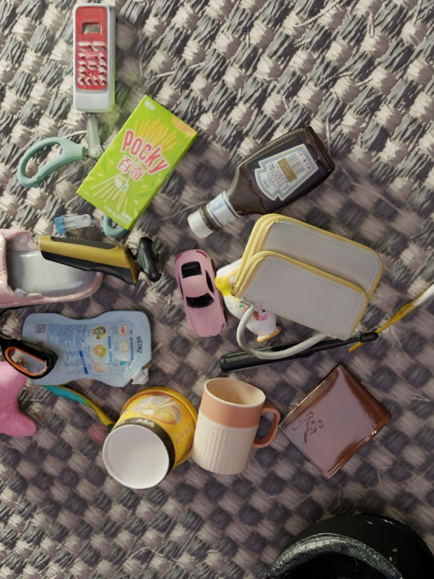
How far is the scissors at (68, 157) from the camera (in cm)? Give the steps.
Edge pixels: (89, 114), (122, 237)
True span across the line of sight ~ 17.2 cm
Apparent span = sqrt((122 - 89)**2 + (237 - 114)**2) = 127 px
Focal length ~ 740 px
Depth = focal length * true span / apparent span = 740 * 17.2 / 127 = 100.2 cm
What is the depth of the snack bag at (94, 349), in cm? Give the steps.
Edge pixels: (21, 338), (151, 338)
True span across the line of sight ~ 18.5 cm
Apparent span = 151 - 21 = 130 px
Depth = focal length * true span / apparent span = 740 * 18.5 / 130 = 105.3 cm
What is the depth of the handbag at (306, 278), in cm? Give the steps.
Edge pixels: (312, 225), (262, 358)
True span across the line of sight ~ 17.6 cm
Apparent span = sqrt((312 - 262)**2 + (358 - 225)**2) = 142 px
Depth = focal length * true span / apparent span = 740 * 17.6 / 142 = 91.7 cm
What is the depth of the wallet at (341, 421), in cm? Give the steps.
Edge pixels: (301, 453), (367, 389)
True span across the line of sight ~ 12.1 cm
Apparent span = sqrt((367 - 301)**2 + (453 - 389)**2) = 92 px
Depth = focal length * true span / apparent span = 740 * 12.1 / 92 = 97.3 cm
